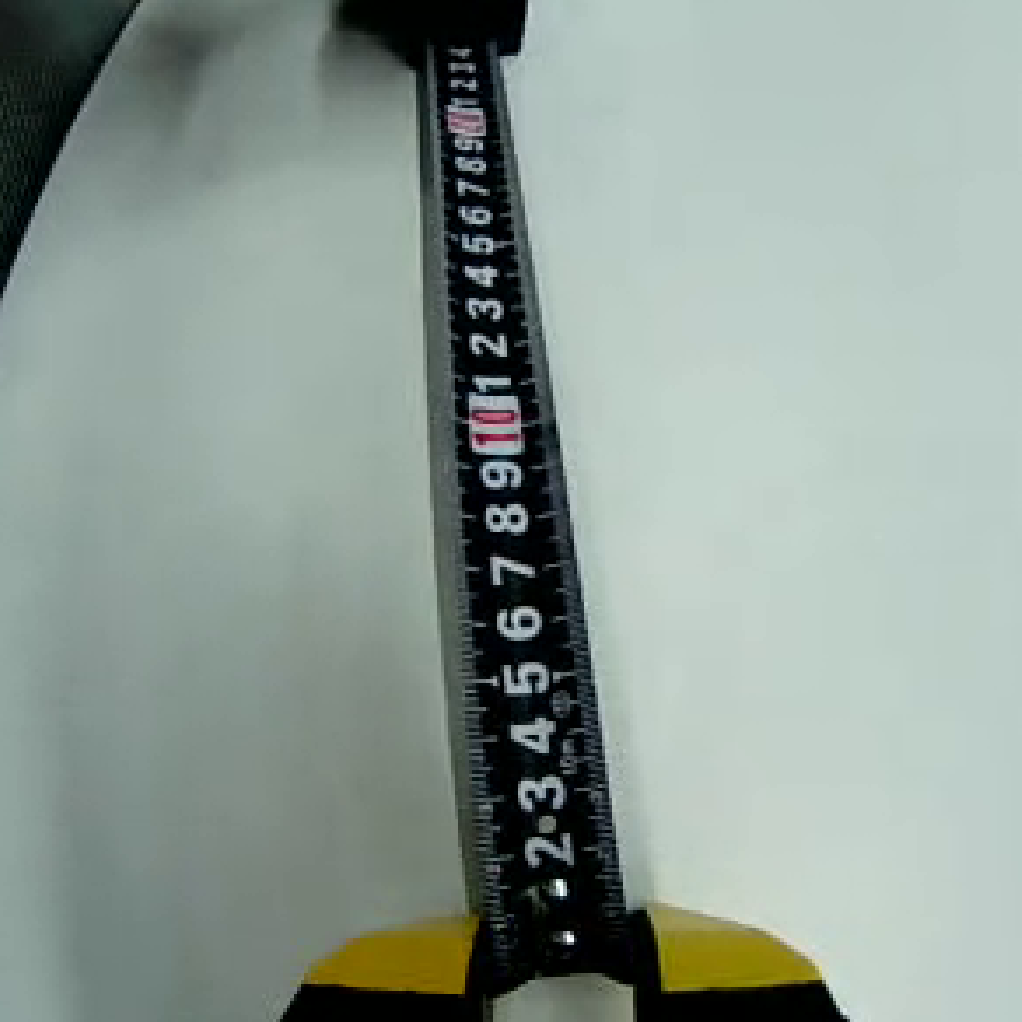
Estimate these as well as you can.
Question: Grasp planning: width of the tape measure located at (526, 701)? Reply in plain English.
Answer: Around 2.4 centimetres, I'd say.

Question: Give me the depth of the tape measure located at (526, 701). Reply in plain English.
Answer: 12.5 centimetres, roughly.

